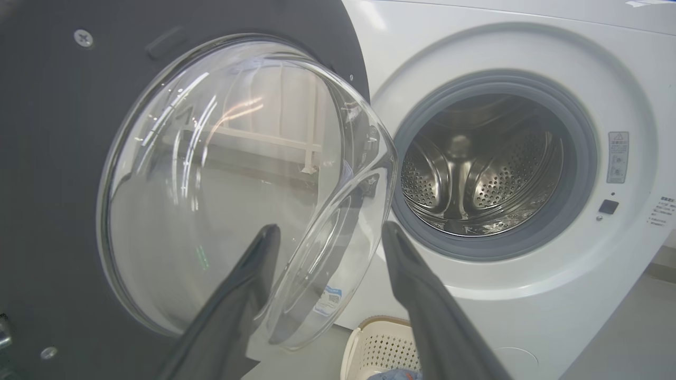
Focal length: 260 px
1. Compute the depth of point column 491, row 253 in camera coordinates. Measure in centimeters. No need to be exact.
~47 centimeters.
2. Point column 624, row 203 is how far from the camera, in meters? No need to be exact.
~0.38 meters.
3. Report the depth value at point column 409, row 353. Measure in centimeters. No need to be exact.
~53 centimeters.
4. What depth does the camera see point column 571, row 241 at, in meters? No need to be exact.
~0.42 meters.
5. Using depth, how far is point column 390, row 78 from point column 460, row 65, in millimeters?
~102 millimeters.
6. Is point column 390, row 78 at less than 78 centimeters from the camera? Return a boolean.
True
